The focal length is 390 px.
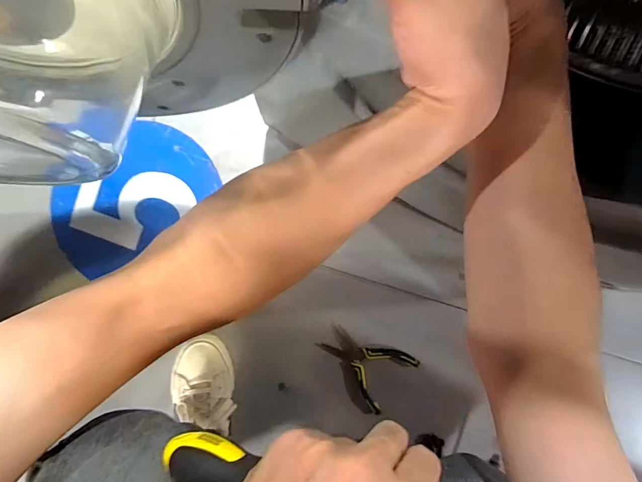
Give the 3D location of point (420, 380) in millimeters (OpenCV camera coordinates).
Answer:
(173, 246, 683)

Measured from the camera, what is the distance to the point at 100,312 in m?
0.253

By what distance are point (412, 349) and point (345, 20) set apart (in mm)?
530

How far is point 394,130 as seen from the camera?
0.831 feet

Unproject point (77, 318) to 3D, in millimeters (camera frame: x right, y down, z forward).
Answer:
(-157, 50, 244)

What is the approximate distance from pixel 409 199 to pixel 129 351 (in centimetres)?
49.6

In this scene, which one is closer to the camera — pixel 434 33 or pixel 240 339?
pixel 434 33

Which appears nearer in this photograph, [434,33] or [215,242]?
[434,33]

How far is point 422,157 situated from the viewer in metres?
0.247

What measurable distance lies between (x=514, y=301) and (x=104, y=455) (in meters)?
0.291

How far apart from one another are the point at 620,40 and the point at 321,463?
550mm

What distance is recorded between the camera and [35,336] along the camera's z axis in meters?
0.229

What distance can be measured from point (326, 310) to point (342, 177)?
44.3 cm

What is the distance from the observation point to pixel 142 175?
0.689 m

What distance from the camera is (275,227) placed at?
263 mm

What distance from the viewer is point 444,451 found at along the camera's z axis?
2.100 ft

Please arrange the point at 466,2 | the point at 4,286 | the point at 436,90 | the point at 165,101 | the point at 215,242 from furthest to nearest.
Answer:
1. the point at 4,286
2. the point at 165,101
3. the point at 215,242
4. the point at 436,90
5. the point at 466,2

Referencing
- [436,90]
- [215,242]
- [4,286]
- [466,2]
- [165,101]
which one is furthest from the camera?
[4,286]

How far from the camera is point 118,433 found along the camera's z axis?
9.77 inches

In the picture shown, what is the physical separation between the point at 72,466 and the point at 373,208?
0.814 ft

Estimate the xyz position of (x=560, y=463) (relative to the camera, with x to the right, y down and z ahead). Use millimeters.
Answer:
(143, 134, 233)

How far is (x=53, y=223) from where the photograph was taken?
0.675 m

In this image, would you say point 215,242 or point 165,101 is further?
point 165,101
